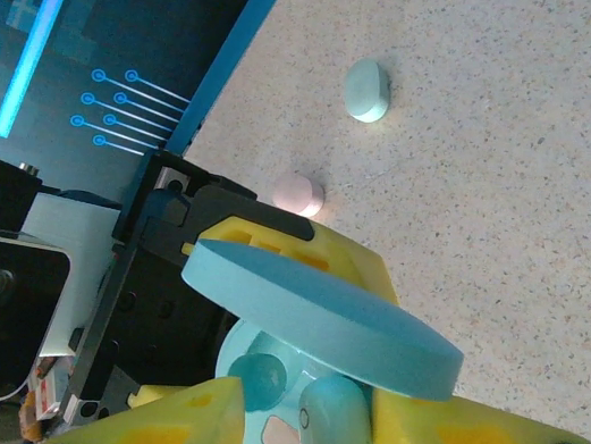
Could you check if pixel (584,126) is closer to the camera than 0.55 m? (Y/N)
Y
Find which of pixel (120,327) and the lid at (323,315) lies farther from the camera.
Pixel (120,327)
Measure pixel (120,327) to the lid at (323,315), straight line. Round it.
0.09 m
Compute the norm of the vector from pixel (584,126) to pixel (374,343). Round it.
0.32 m
